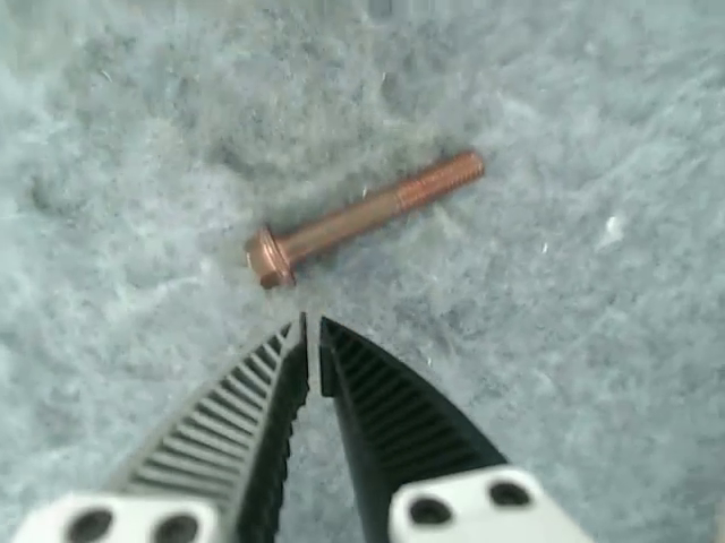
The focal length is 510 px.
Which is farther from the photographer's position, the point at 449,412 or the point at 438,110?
the point at 438,110

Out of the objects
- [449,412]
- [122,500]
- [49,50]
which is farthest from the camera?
[49,50]

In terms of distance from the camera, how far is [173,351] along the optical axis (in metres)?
0.159

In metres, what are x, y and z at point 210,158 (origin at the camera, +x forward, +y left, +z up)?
(0.155, 0.046, 0.035)

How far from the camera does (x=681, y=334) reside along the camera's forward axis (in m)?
0.166

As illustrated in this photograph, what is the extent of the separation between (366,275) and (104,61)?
0.330 ft

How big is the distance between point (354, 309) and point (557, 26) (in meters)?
0.107

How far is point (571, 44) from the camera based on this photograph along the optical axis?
0.157m

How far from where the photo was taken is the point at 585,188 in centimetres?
16.1

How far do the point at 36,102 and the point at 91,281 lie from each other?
0.055 meters

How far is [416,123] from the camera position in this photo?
15.7 cm

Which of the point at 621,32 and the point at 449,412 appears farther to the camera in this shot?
the point at 621,32

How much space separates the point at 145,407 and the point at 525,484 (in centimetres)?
12.5

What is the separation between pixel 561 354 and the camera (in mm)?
165

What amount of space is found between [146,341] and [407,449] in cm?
10.3

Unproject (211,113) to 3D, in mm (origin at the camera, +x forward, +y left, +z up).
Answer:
(154, 45, 48)

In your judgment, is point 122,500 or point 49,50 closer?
point 122,500

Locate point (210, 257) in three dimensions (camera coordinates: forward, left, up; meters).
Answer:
(0.157, 0.047, 0.005)

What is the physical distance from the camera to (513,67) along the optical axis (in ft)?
0.515

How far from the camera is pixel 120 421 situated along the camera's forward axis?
6.29 inches

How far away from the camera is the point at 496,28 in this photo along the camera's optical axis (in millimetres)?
156

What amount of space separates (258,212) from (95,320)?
0.197 ft

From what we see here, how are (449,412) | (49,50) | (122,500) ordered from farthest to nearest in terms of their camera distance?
(49,50), (449,412), (122,500)
